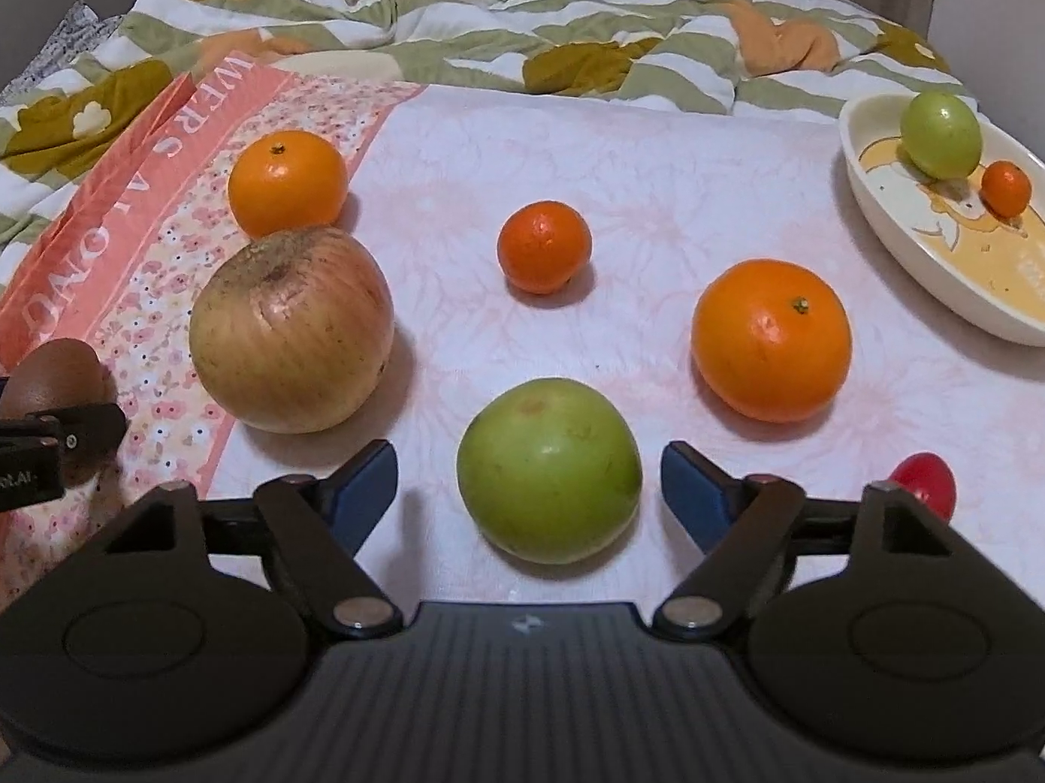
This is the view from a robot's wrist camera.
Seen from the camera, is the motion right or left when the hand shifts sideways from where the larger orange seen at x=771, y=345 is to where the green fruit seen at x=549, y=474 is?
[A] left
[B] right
A
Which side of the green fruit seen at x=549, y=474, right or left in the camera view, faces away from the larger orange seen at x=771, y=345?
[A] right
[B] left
B
